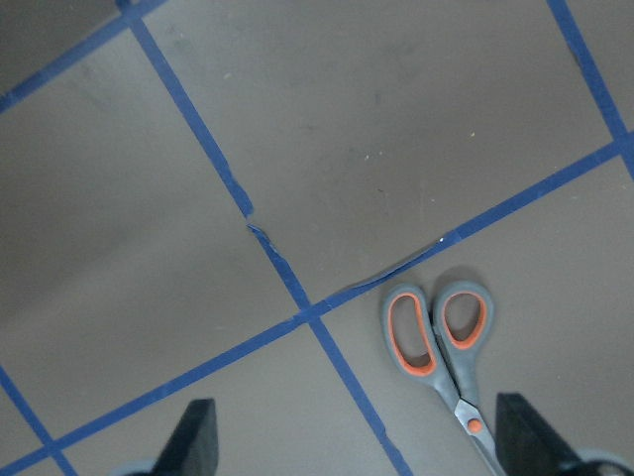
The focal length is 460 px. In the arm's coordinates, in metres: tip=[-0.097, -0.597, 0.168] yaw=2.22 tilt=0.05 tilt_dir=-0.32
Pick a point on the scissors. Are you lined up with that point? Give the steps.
Scissors: pixel (437, 357)
Spot straight below the gripper: (346, 289)
Gap right in the picture ≈ 0.064 m
Gap up in the picture ≈ -0.048 m
Picture right, in the arm's axes = (cos(yaw), sin(yaw)) = (cos(2.22), sin(2.22)) = (-0.605, 0.797)
Picture up, in the arm's axes = (-sin(yaw), cos(yaw)) = (-0.797, -0.605)
Move = gap right · picture right + gap up · picture up = 0.064 · (-0.605, 0.797) + (-0.048) · (-0.797, -0.605) = (0.000, 0.080) m
Target = tip + move = (-0.097, -0.597) + (0.000, 0.080) = (-0.097, -0.517) m
Distance to move = √(0.000² + 0.080²) = 0.080 m
Lined up (within 0.02 m)? 0.080 ≥ 0.02, so no
